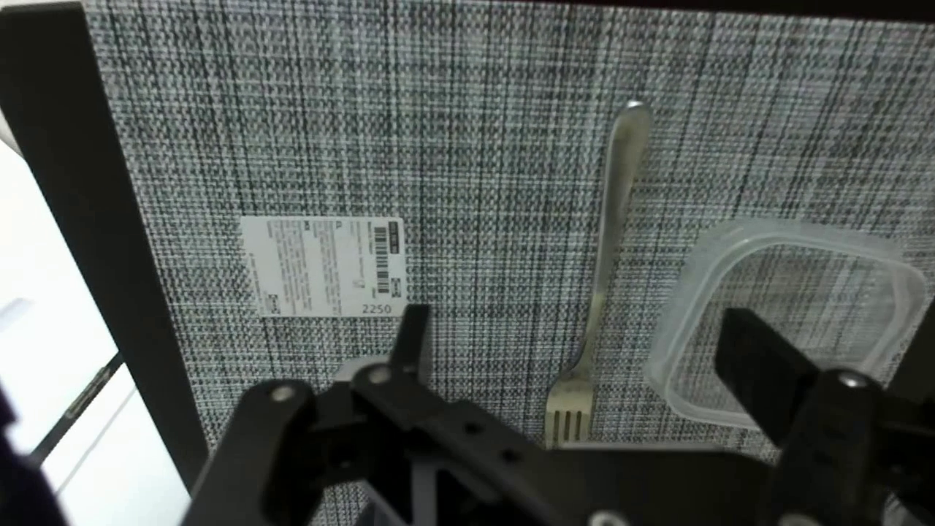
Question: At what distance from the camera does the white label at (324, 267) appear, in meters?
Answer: 0.211 meters

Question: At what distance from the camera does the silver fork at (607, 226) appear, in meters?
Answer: 0.204 meters

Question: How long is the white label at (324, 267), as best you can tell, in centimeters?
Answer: 6.2 centimeters

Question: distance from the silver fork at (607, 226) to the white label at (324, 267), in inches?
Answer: 4.4 inches

